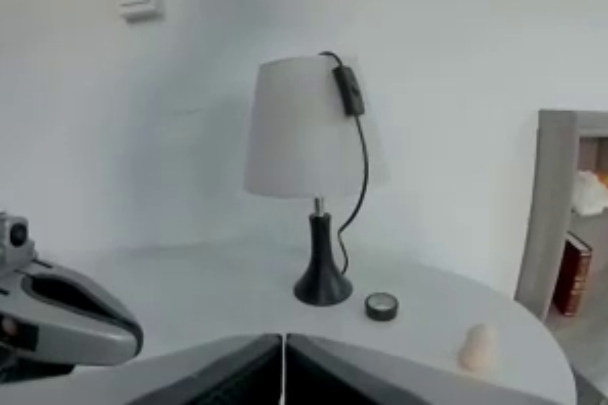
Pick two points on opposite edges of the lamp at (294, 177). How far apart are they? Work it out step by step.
Physical size ~ 14.4 cm
Edge pixels: (247, 173), (361, 184)
Size in the image = sqrt((361 - 247)**2 + (184 - 173)**2) = 115 px
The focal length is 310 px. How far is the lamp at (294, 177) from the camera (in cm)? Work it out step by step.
Depth = focal length * physical size / size in the image = 310 * 14.4 / 115 = 38.8 cm
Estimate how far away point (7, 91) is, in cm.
61.0
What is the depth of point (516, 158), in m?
0.746
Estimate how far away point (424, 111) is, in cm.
70.0
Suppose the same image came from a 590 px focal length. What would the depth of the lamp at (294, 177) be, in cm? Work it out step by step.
Depth = focal length * physical size / size in the image = 590 * 14.4 / 115 = 73.9 cm
